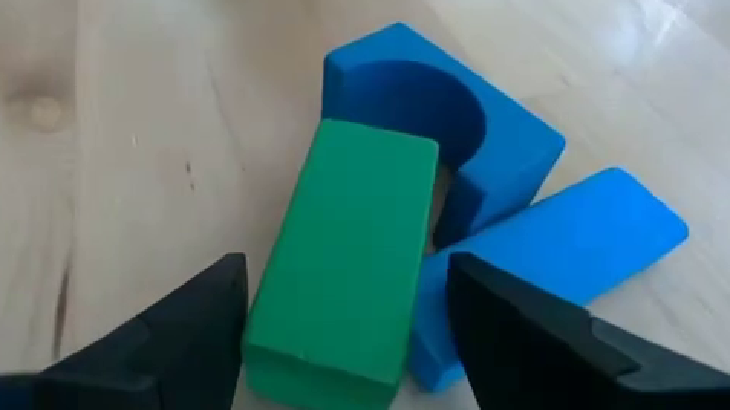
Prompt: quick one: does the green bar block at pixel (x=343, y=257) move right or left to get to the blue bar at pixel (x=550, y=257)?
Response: right

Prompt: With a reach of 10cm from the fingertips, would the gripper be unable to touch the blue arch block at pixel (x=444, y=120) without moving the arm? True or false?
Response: false

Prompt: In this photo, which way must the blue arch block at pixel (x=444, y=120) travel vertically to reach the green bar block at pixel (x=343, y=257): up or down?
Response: down

